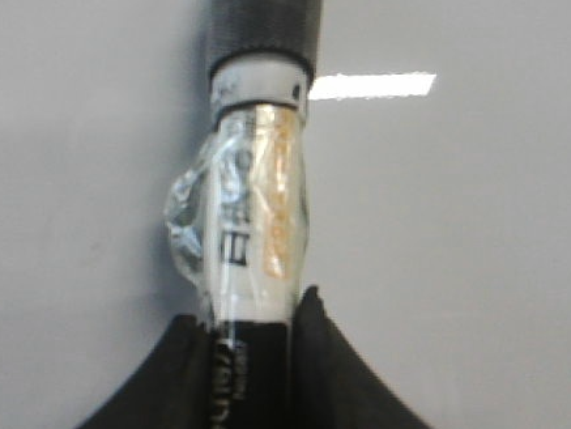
Which is at less depth: the point at (242, 45) or the point at (339, 122)? Use a full sentence. Of the point at (242, 45) and the point at (339, 122), nearest the camera position is the point at (242, 45).
how far is the point at (469, 387) from the point at (242, 45) in real life
Measure in inches. Use a full sentence. From the point at (242, 45) to the point at (469, 387) it is 3.9 in.
Could you estimate how far the point at (161, 276) is from the camera in inches? Use a full sentence. From where the picture was taken, the point at (161, 276) is about 5.7 in away.
Work out how far the point at (114, 169) is from the camera's viewpoint. Measure in inches. Tell me briefly. The point at (114, 169) sits 5.5 in from the camera.
Along the viewing direction, how far away is the point at (376, 253) in inches? Use a full sentence. The point at (376, 253) appears at a camera distance of 6.0 in.
Give the depth of the point at (258, 97) relative to the camera. Measure in inches. Use a full sentence. The camera sees the point at (258, 97) at a depth of 4.7 in.
What's the z-distance of the point at (469, 387) from the camera in inches? Use a full sentence. Along the camera's viewing axis, the point at (469, 387) is 6.3 in out.
